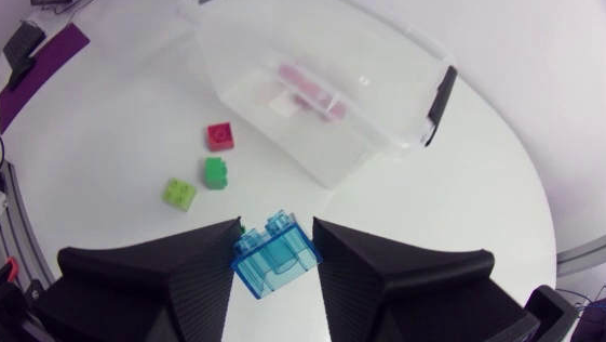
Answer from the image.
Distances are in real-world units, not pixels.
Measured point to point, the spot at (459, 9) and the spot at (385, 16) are 35.2 cm apart.
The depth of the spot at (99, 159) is 27.9 cm.
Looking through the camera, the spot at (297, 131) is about 35.3 cm away.
